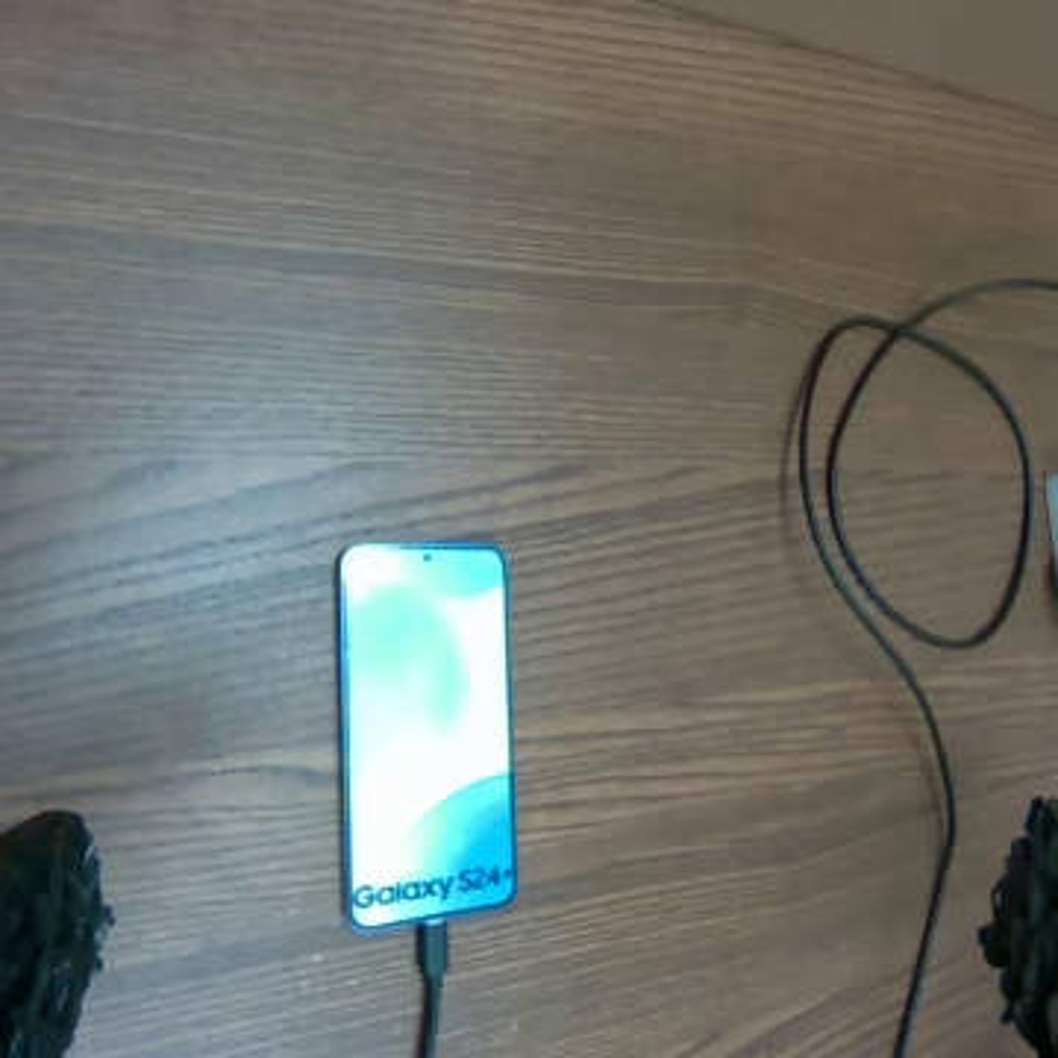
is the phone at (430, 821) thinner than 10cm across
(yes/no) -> Yes
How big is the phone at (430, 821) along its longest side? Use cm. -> 15.9
